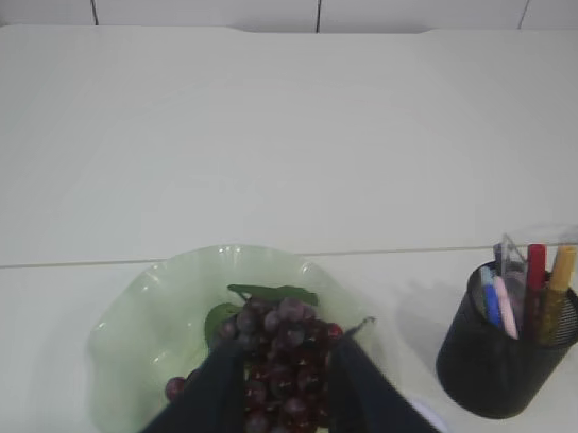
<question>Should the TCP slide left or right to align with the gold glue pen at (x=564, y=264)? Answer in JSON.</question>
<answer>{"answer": "right"}</answer>
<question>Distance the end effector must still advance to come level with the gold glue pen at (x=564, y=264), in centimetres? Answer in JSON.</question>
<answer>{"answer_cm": 24.4}</answer>
